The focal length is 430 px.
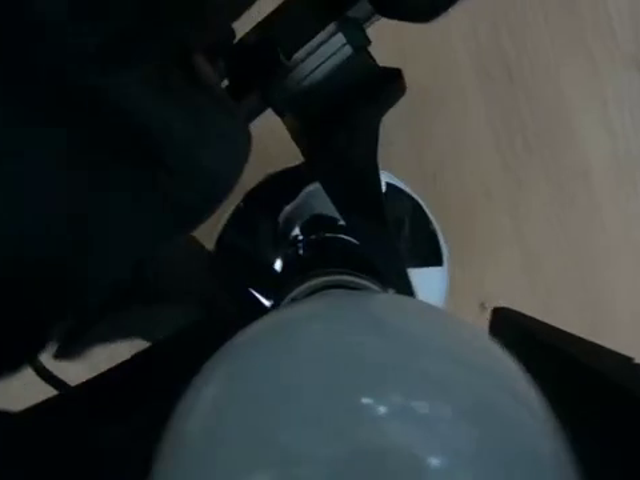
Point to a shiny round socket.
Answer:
(410,254)

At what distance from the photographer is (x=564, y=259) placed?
0.228m

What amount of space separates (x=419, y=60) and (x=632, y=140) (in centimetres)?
12.0

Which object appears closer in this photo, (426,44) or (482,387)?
(482,387)

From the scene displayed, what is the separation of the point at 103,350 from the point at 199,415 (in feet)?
0.664

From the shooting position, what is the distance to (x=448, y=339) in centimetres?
6.5

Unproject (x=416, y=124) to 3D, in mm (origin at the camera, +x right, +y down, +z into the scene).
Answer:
(50, -59, 222)

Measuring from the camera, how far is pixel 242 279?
0.155 meters

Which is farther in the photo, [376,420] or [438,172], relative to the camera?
[438,172]

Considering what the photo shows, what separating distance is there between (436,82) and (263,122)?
3.56 inches

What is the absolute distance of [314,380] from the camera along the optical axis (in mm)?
59

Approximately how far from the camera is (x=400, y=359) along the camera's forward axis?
6.0 cm

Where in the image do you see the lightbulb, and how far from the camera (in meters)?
(362, 387), 0.058 meters

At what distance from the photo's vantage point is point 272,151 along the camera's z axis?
22.2 centimetres

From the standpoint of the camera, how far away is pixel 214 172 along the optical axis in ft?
0.162

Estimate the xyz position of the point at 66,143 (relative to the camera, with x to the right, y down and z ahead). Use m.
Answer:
(-0.025, -0.009, 0.043)

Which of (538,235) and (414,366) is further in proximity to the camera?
(538,235)

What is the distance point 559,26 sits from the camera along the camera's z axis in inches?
8.54

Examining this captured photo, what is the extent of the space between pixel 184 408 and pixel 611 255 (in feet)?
0.792
